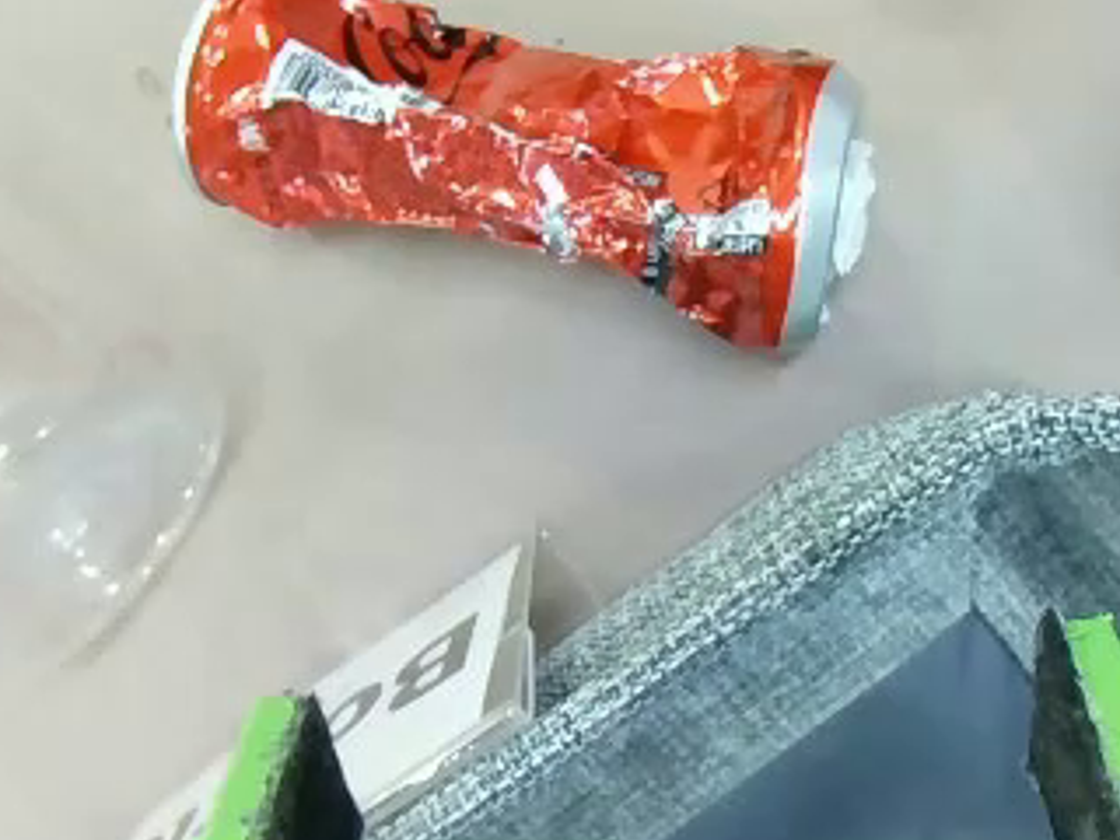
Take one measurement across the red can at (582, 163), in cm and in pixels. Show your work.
Physical size ≈ 12.6 cm
Opposite edges: (175, 87), (863, 216)
Apparent size = √((863 - 175)² + (216 - 87)²) = 700 px
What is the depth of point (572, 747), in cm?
16.8
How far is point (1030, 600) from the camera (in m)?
0.229
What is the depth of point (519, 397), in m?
0.257
